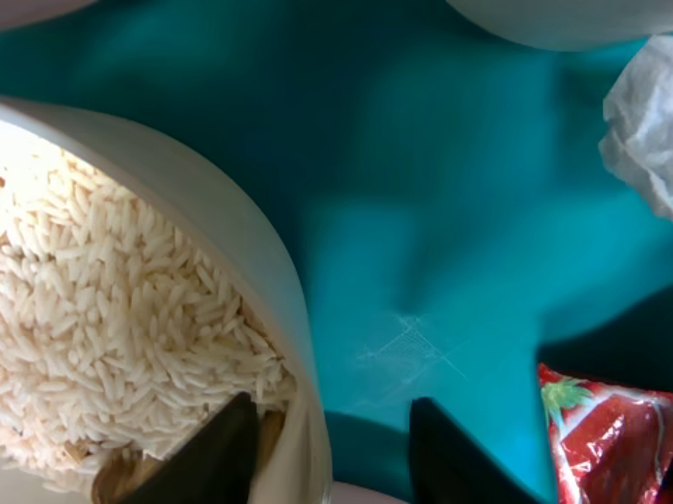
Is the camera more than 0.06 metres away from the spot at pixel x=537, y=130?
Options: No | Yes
Yes

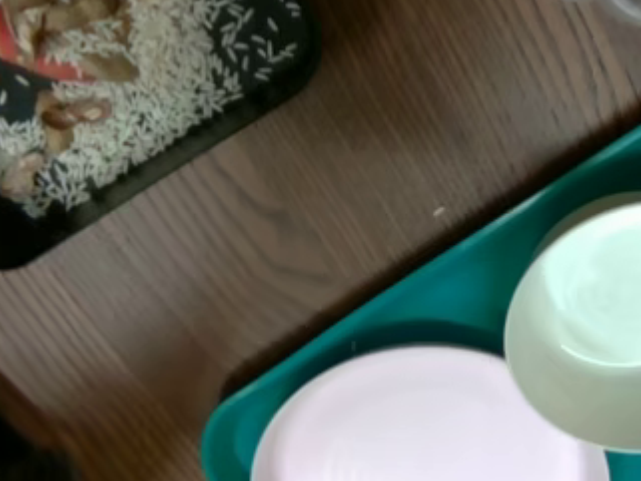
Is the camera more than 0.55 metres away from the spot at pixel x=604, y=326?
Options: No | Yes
No

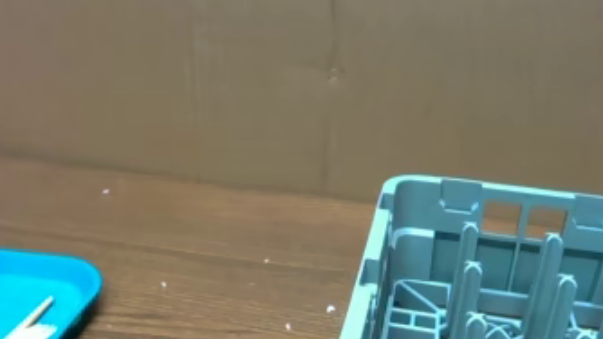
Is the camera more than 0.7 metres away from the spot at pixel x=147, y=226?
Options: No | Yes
No

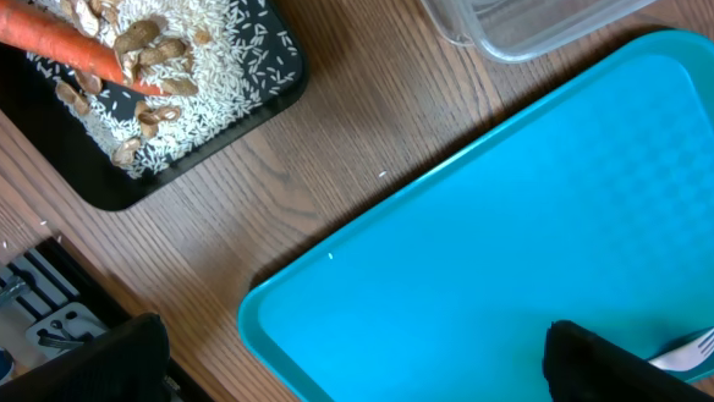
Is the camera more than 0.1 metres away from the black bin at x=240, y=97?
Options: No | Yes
Yes

